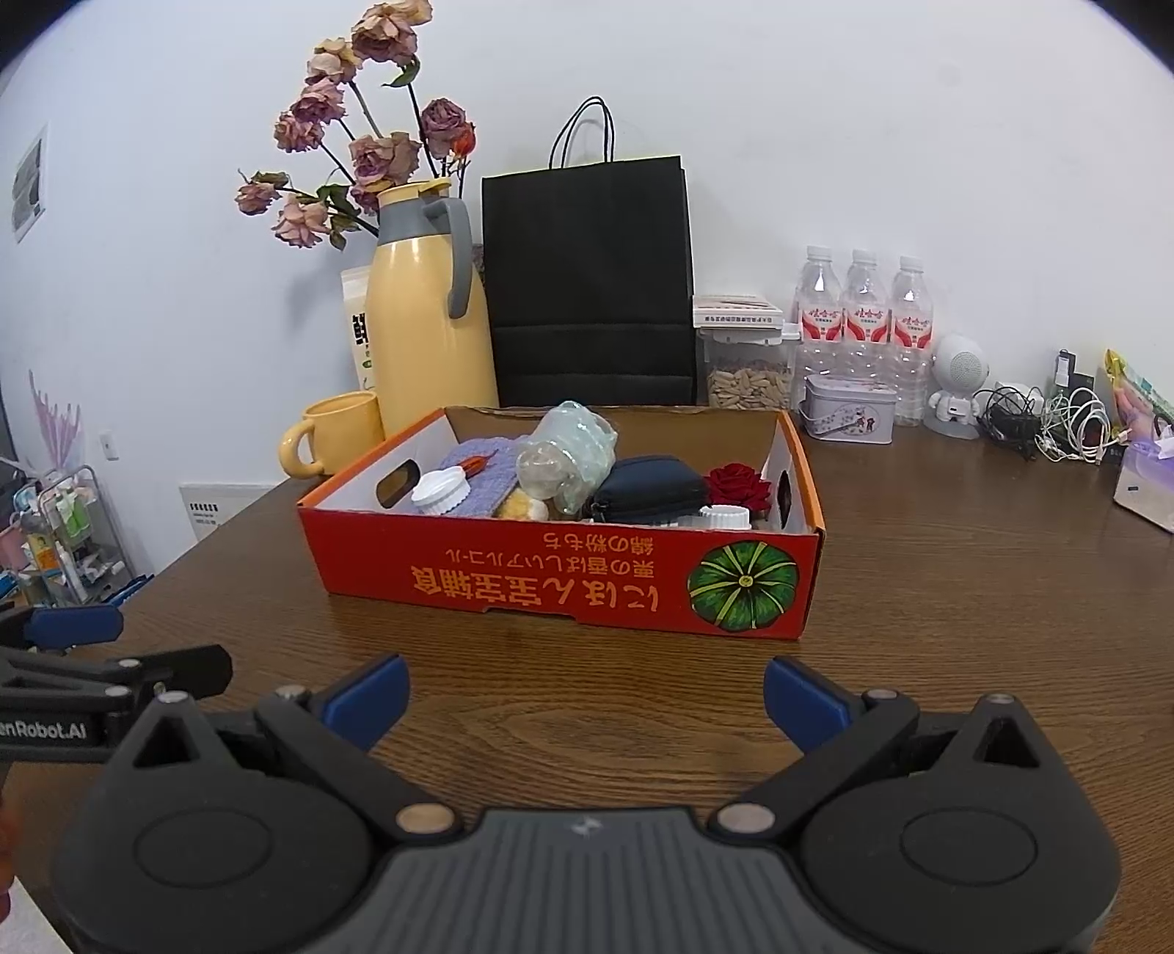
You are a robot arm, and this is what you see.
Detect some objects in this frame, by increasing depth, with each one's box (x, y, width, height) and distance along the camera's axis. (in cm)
1. red cardboard box: [299, 407, 526, 232], 32.1 cm
2. white plastic cap: [411, 466, 59, 49], 34.3 cm
3. purple cloth: [440, 437, 80, 80], 35.3 cm
4. white plastic cap: [701, 505, 50, 25], 36.8 cm
5. red rose flower: [705, 463, 67, 50], 40.4 cm
6. yellow thermos jug: [365, 178, 133, 259], 51.2 cm
7. water bottle: [889, 257, 44, 169], 55.8 cm
8. yellow mug: [278, 390, 106, 88], 55.9 cm
9. black paper bag: [482, 156, 214, 251], 58.5 cm
10. water bottle: [837, 250, 52, 133], 58.6 cm
11. clear plastic bottle: [791, 246, 52, 162], 59.2 cm

